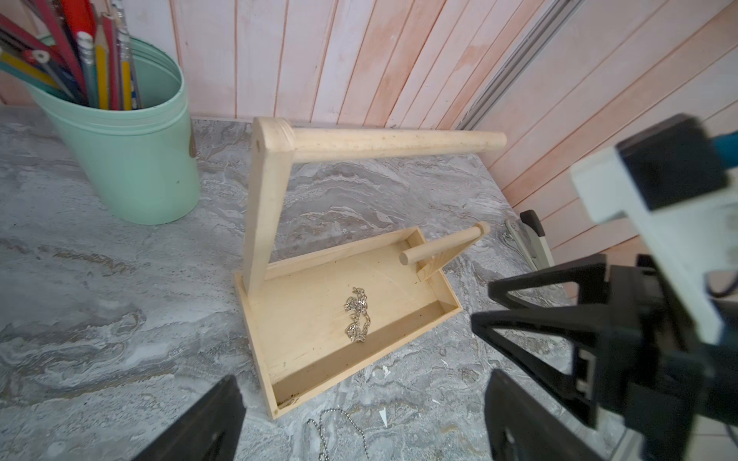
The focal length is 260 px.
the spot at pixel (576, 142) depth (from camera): 58 cm.
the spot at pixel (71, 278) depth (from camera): 27 cm.
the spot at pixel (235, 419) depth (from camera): 9 cm.
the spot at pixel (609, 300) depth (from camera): 15 cm.
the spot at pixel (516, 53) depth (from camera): 61 cm.
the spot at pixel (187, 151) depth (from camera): 28 cm.
